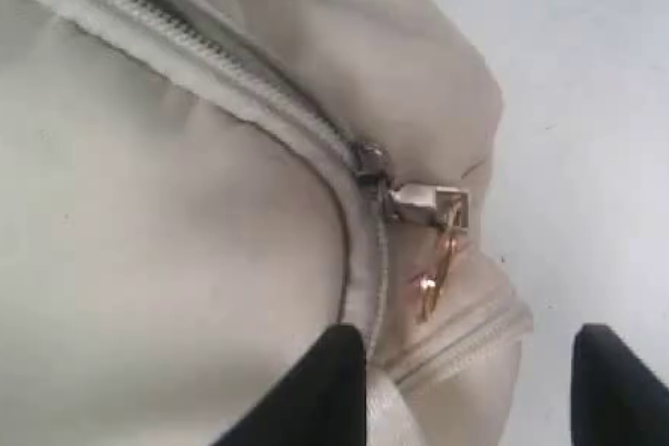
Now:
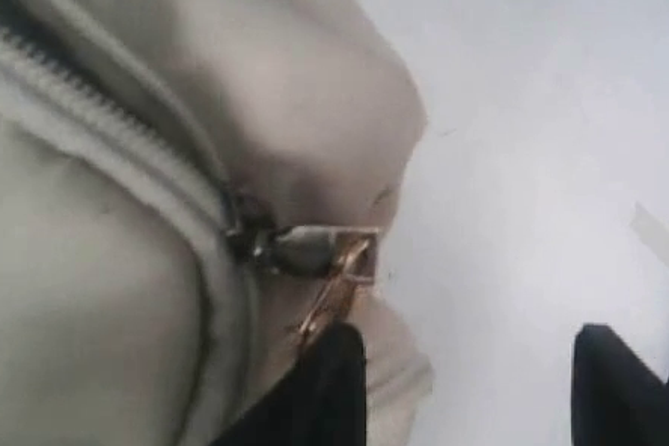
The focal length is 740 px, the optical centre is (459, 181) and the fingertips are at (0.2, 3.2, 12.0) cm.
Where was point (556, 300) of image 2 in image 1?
[658, 271]
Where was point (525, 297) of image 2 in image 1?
[626, 268]
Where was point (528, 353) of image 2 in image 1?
[631, 319]
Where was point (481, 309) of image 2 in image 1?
[582, 278]
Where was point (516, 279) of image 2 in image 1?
[616, 252]
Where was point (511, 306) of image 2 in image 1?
[612, 276]
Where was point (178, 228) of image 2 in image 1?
[322, 172]
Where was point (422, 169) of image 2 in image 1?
[519, 156]
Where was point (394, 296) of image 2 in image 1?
[492, 253]
